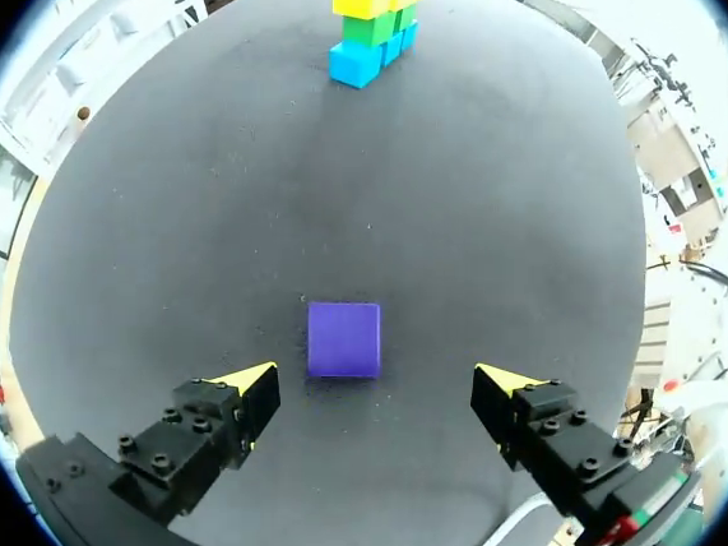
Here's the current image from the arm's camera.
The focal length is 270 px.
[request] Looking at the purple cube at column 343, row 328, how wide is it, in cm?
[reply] 2.9
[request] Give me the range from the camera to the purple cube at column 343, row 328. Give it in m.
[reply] 0.107
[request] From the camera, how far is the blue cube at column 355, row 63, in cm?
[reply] 15.4
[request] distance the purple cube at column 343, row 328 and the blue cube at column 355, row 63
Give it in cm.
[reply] 18.2
